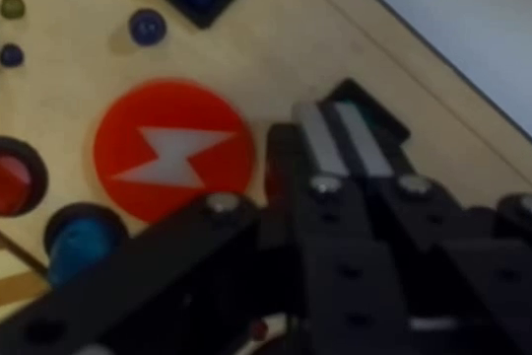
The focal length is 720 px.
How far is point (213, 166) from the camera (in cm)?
17.6
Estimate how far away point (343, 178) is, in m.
0.134
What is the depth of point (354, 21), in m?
0.165
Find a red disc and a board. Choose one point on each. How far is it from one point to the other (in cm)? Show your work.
Red disc: pixel (174, 148), depth ≈ 17.6 cm
Board: pixel (166, 17), depth ≈ 16.7 cm
Difference in the image plane ≈ 3.1 cm
Depth difference = 17.6 − 16.7 = 0.9 cm
Straight-line distance = √(difference in the image plane² + depth difference²) = √(3.1² + 0.9²) = 3.2 cm
